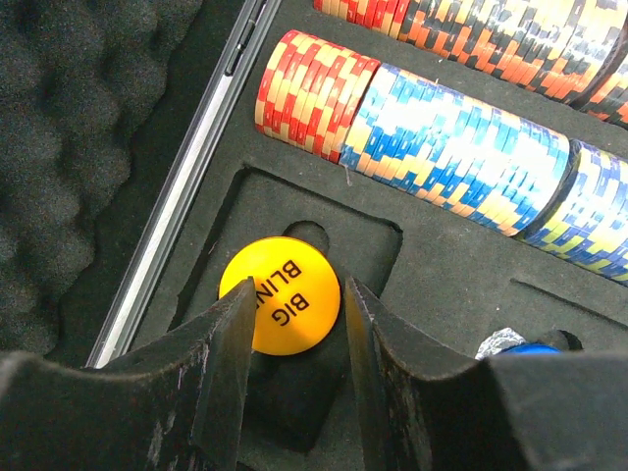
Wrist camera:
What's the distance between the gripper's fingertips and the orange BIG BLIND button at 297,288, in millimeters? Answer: approx. 3 mm
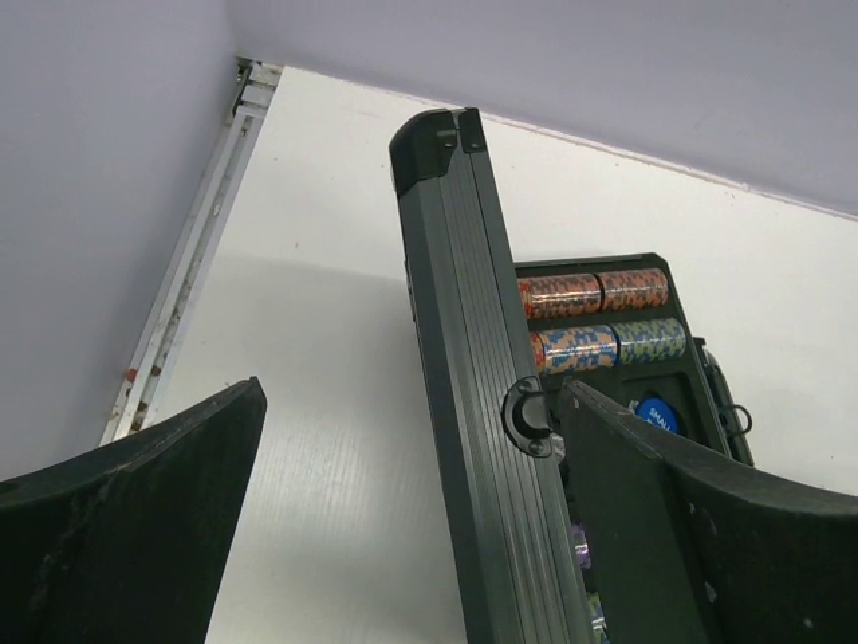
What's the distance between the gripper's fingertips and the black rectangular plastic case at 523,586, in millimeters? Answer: approx. 110 mm
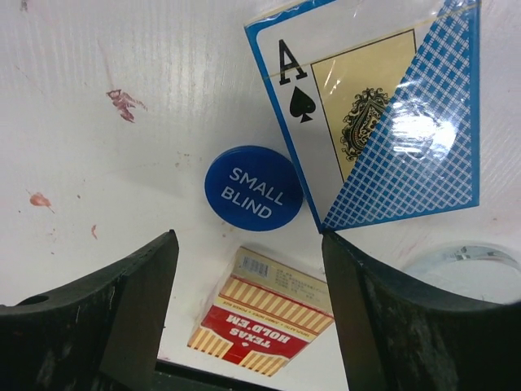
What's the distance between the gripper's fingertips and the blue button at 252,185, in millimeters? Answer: approx. 26 mm
